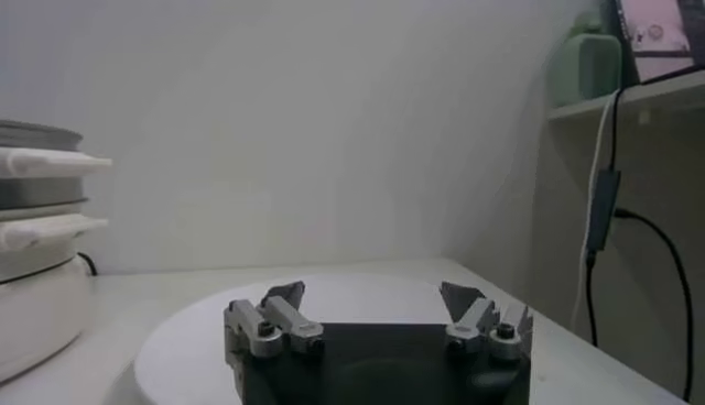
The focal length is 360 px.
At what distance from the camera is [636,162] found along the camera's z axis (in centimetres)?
83.7

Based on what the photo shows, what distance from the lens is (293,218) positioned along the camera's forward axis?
0.696 m

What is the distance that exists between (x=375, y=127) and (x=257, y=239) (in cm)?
31.5

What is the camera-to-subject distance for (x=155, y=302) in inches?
19.80

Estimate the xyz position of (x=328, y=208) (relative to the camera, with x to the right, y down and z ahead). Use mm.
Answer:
(-54, 9, 709)

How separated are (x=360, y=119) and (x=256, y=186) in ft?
0.783

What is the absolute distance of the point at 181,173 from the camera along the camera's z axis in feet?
2.125

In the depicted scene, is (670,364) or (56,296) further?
(670,364)

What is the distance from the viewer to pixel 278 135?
674 mm

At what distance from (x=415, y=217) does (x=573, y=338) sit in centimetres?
39.8

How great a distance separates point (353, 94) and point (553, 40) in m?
0.474

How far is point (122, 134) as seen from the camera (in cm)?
63.0

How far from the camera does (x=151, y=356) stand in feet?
0.984

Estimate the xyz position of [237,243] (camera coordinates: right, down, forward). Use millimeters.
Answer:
(-225, 75, 679)

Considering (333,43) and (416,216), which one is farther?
(416,216)

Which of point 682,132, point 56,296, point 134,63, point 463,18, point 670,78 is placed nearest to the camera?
point 56,296

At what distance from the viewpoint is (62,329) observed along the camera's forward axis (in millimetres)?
356

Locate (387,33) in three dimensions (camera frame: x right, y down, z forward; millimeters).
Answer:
(59, -331, 697)

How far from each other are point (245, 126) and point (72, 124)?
0.954 ft

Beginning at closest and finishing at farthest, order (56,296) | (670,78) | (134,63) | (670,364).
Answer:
1. (56,296)
2. (670,78)
3. (134,63)
4. (670,364)

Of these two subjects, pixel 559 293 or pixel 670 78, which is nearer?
pixel 670 78

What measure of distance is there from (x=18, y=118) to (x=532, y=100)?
0.983m

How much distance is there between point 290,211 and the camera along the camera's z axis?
0.693 m
